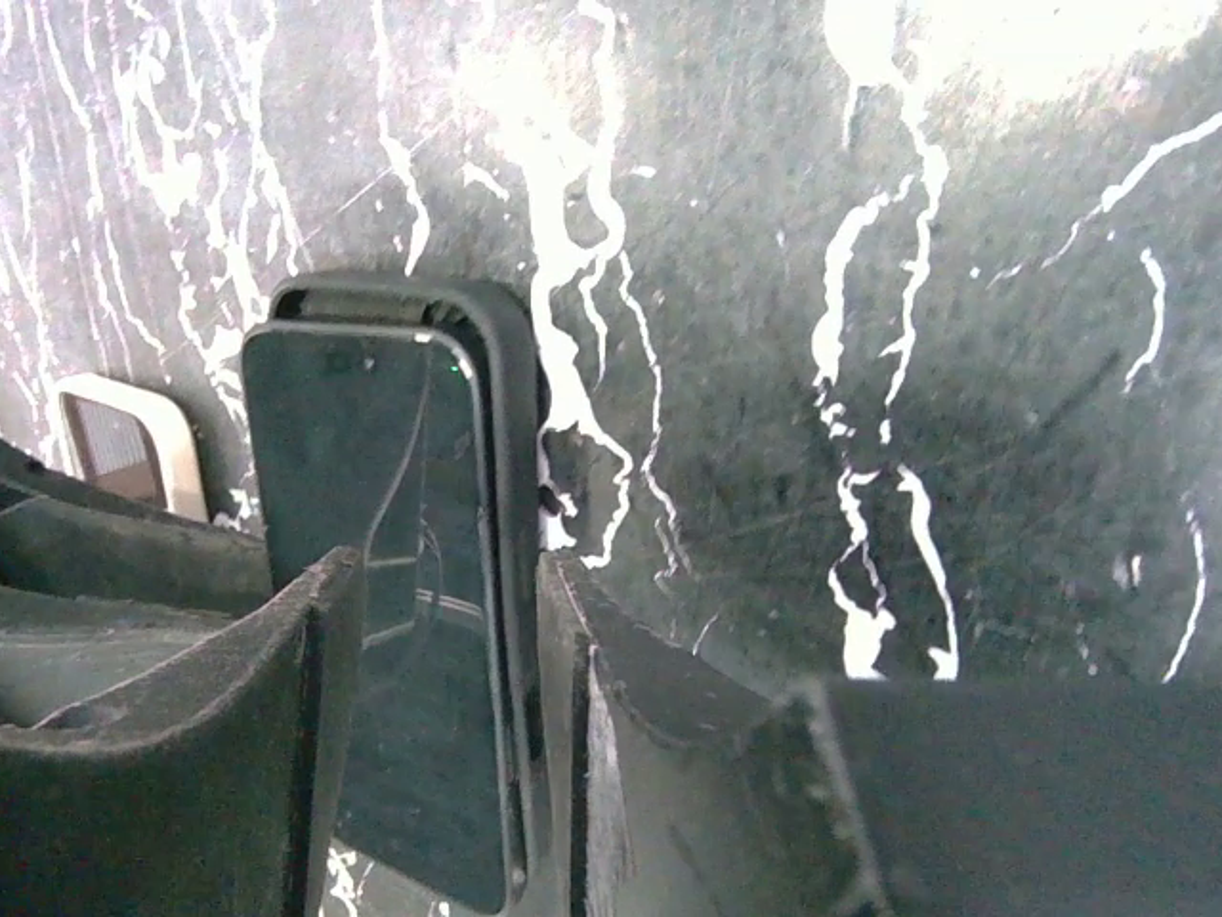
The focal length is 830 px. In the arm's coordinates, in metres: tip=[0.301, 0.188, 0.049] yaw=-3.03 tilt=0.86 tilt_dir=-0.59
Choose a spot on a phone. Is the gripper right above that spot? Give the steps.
Phone: at (367, 396)
Where the gripper would land: (542, 515)
Offset right in the image ~ -0.037 m
Offset up in the image ~ 0.021 m
Image right, in the arm's axes = (cos(yaw), sin(yaw)) = (cos(-3.03), sin(-3.03)) = (-0.994, -0.111)
Image up, in the arm's axes = (-sin(yaw), cos(yaw)) = (0.111, -0.994)
Move = offset right * image right + offset up * image up = -0.037 * (-0.994, -0.111) + 0.021 * (0.111, -0.994) = (0.039, -0.017) m
New position = tip + move = (0.301, 0.188) + (0.039, -0.017) = (0.340, 0.171) m
Distance to move = sqrt(0.039**2 + (-0.017)**2) = 0.043 m
Lined up (within 0.02 m)? 0.043 >= 0.02, so no
